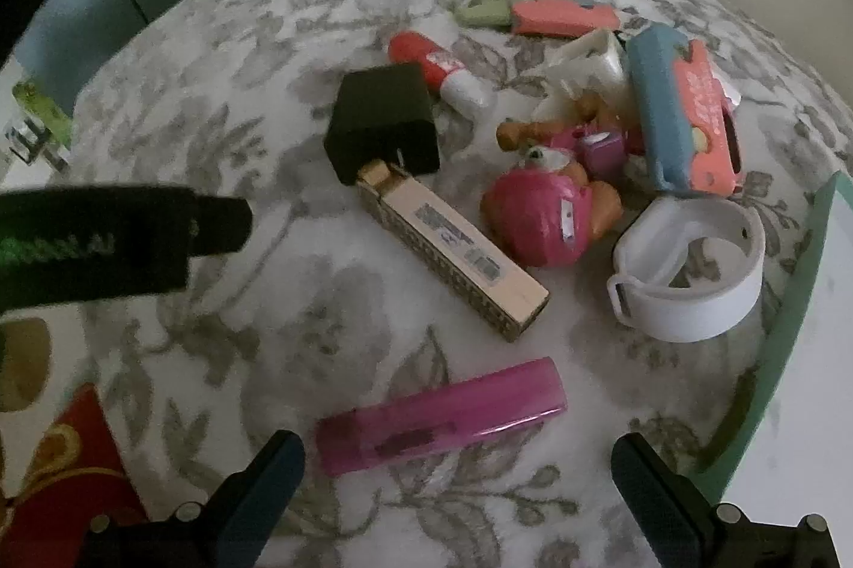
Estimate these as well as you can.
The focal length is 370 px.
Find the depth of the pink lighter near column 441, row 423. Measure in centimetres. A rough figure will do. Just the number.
11

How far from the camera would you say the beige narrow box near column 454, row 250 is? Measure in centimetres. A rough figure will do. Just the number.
11

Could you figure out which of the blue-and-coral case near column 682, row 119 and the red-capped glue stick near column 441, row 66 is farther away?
red-capped glue stick

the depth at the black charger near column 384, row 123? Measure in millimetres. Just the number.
118

